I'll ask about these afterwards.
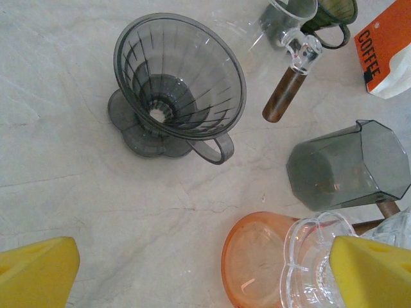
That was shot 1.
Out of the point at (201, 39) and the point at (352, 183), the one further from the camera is the point at (352, 183).
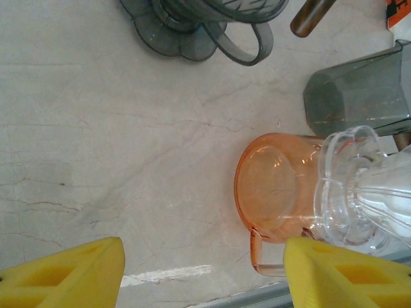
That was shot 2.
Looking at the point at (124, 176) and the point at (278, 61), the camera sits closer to the point at (124, 176).
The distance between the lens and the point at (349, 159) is 17 cm.
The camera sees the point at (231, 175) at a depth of 23 cm.
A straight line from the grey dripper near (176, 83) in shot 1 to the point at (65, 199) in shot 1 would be 14 cm long.
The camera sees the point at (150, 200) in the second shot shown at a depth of 19 cm.
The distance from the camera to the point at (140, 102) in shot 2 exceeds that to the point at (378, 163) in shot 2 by 3 cm.
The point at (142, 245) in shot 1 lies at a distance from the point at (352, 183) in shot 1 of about 21 cm.
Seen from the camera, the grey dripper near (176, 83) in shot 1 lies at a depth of 24 cm.
